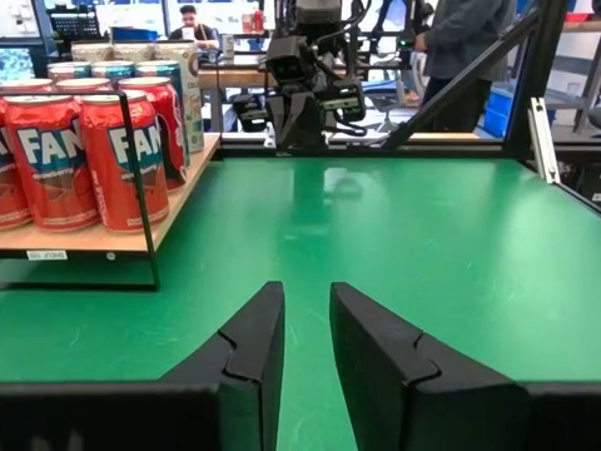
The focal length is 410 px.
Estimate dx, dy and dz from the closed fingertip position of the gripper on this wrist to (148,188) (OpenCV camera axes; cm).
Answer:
(-14.1, -5.4, 25.0)

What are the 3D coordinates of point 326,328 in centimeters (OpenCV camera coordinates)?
(2.1, 8.7, 34.3)

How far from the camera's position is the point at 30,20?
355.4cm

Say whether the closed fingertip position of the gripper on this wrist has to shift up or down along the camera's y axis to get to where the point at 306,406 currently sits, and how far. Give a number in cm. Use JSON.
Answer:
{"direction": "down", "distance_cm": 10.2}

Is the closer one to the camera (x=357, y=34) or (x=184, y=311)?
(x=184, y=311)

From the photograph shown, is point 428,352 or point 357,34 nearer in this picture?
point 428,352

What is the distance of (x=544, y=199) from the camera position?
61.6cm

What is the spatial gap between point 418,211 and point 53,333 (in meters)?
0.453

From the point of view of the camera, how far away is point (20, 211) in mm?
369

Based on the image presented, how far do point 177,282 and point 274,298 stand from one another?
0.325 meters

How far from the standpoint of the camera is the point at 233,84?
206.3 centimetres

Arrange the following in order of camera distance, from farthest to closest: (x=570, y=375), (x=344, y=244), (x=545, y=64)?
(x=545, y=64) > (x=344, y=244) > (x=570, y=375)

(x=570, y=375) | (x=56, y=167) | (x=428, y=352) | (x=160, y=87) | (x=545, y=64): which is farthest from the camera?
(x=545, y=64)

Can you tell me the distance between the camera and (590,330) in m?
0.356

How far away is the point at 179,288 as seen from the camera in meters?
0.383

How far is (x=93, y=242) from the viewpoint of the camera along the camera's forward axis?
1.181 ft

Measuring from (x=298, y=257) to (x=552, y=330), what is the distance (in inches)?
9.39

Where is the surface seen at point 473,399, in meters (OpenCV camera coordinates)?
(0.019, 0.019, 0.045)

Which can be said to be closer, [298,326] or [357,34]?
[298,326]

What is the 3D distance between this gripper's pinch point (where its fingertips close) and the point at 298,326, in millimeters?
244

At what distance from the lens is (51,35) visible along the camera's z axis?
355.1cm

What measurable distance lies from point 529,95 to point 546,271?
16.91 inches

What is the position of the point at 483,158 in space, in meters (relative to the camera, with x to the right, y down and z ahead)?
(0.341, -0.125, 0.785)

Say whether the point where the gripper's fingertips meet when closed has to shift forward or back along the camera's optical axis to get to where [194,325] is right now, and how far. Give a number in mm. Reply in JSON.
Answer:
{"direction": "forward", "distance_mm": 228}

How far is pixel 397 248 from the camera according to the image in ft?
1.542

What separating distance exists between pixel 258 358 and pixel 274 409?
0.017 meters

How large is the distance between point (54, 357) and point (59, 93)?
0.742 feet
